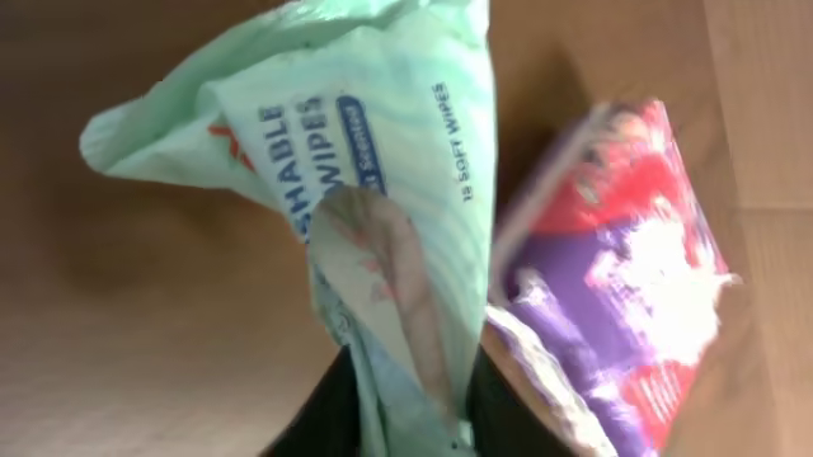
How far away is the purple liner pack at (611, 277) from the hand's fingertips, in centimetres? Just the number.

10.6

